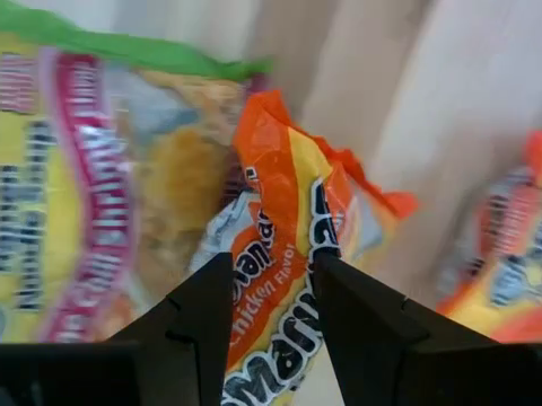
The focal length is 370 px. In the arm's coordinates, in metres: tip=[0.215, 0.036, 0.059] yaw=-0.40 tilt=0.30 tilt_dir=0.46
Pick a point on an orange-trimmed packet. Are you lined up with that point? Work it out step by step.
Orange-trimmed packet: at (522, 302)
Where the gripper would land: (274, 270)
Gap right in the picture ~ 0.133 m
Gap up in the picture ~ -0.036 m
Picture right, in the arm's axes = (cos(yaw), sin(yaw)) = (cos(-0.40), sin(-0.40)) = (0.921, -0.389)
Picture up, in the arm's axes = (-sin(yaw), cos(yaw)) = (0.389, 0.921)
Move = gap right * picture right + gap up * picture up = 0.133 * (0.921, -0.389) + (-0.036) * (0.389, 0.921) = (0.108, -0.085) m
Target = tip + move = (0.215, 0.036) + (0.108, -0.085) = (0.323, -0.049) m
Distance to move = sqrt(0.108**2 + (-0.085)**2) = 0.137 m
Lined up (within 0.02 m)? 0.137 >= 0.02, so no
